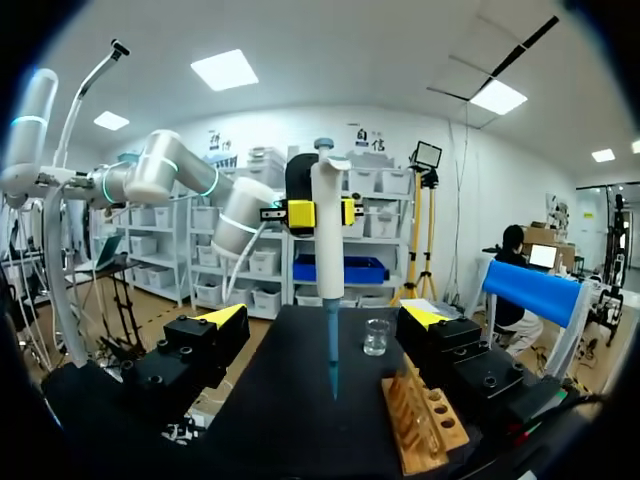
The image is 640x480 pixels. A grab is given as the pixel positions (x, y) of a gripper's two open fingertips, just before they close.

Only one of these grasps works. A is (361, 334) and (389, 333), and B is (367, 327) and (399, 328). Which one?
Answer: A

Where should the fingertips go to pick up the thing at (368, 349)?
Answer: [[360, 332], [391, 335]]

